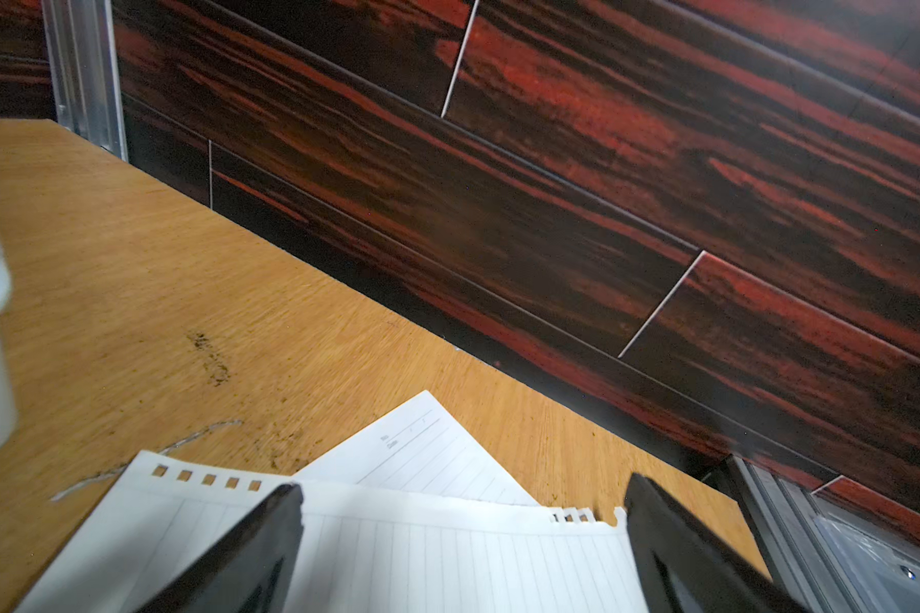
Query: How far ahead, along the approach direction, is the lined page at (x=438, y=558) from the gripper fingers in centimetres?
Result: approximately 3.3 cm
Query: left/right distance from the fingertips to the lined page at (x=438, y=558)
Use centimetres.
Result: left: 0.8 cm
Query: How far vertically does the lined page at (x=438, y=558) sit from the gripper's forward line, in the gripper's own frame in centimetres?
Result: down: 8.5 cm
